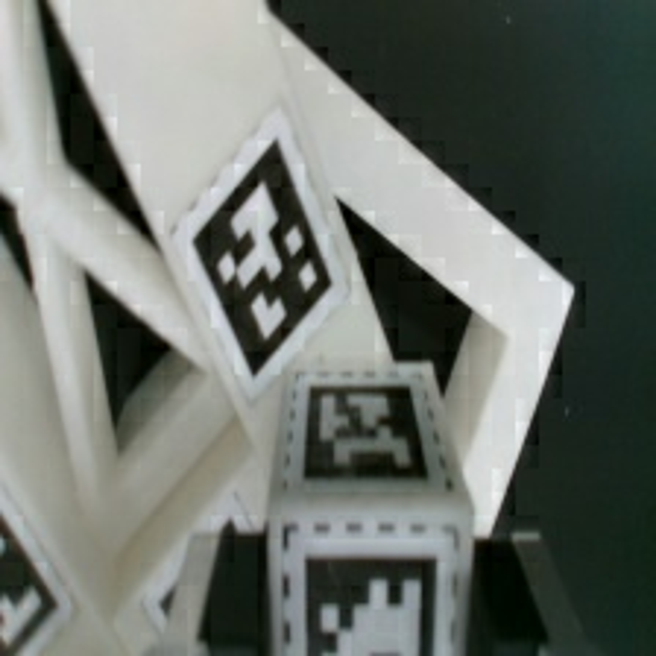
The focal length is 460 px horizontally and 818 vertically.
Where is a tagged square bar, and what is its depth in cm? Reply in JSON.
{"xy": [364, 493], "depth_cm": 6.8}
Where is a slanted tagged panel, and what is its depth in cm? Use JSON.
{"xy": [270, 259], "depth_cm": 9.8}
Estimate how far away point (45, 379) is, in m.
0.116
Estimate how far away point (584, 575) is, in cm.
24.7
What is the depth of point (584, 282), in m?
0.215
